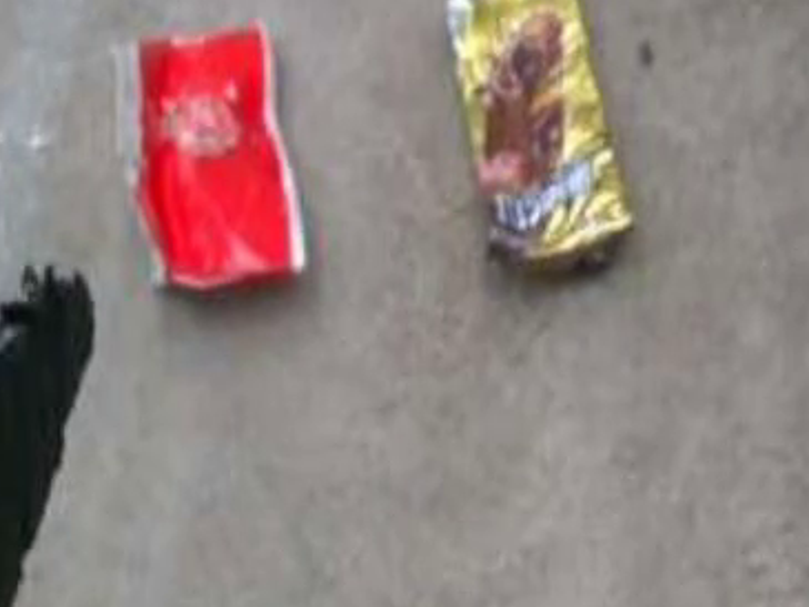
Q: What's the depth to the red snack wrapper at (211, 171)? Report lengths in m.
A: 0.580 meters
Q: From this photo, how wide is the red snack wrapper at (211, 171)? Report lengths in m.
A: 0.087 meters
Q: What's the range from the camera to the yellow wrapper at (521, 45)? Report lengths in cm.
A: 60.9 centimeters
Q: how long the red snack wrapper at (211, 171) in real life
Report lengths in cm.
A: 14.0 centimeters
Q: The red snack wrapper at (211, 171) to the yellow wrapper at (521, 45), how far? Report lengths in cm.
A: 18.0 centimeters
